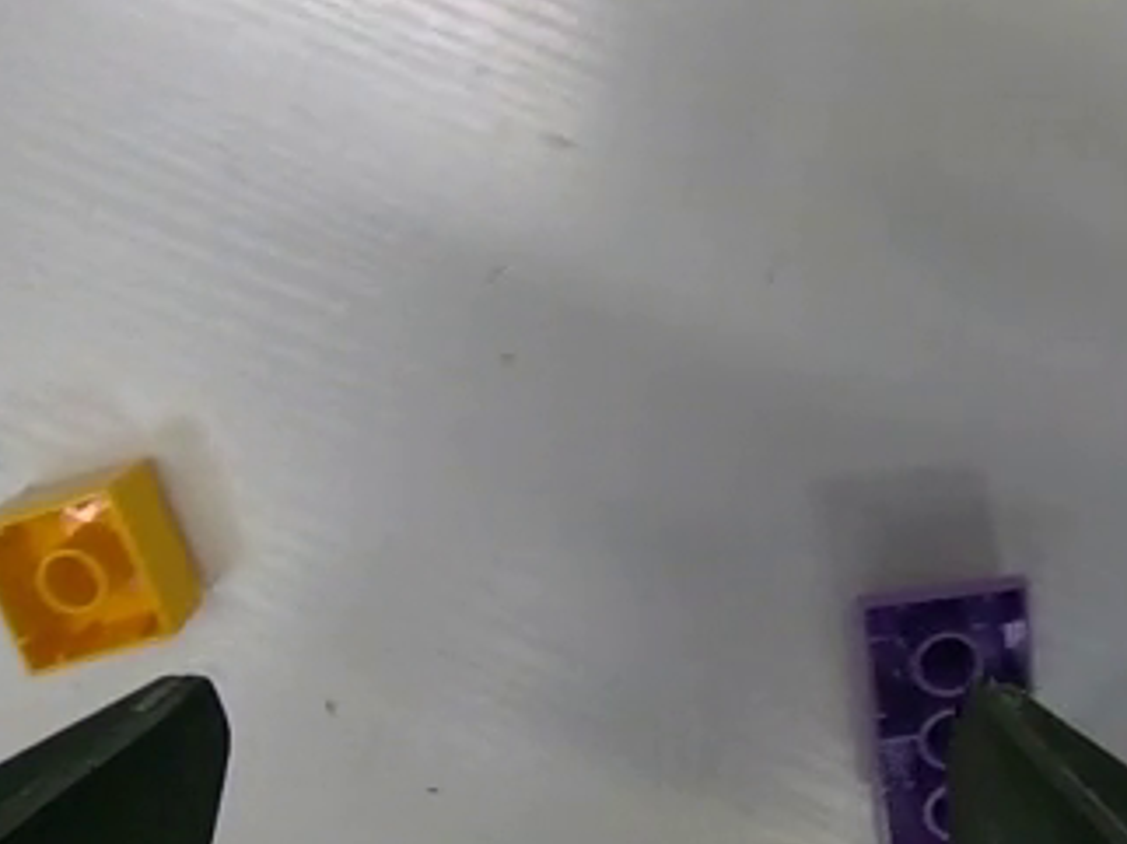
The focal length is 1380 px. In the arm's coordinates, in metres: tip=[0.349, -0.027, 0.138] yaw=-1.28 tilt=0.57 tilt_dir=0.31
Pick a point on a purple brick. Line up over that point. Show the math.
Purple brick: at (943, 639)
Going straight down, the gripper lands at: (584, 450)
Offset right in the image ≈ 0.068 m
Offset up in the image ≈ -0.031 m
Image right, in the arm's axes = (cos(yaw), sin(yaw)) = (cos(-1.28), sin(-1.28)) = (0.287, -0.958)
Image up, in the arm's axes = (-sin(yaw), cos(yaw)) = (0.958, 0.287)
Move = offset right · image right + offset up · image up = 0.068 · (0.287, -0.958) + (-0.031) · (0.958, 0.287) = (-0.010, -0.074) m
Goal = tip + move = (0.349, -0.027) + (-0.010, -0.074) = (0.339, -0.101) m
Length of the move = √((-0.010)² + (-0.074)²) = 0.075 m
Already lined up (within 0.02 m)? 0.075 ≥ 0.02, so no
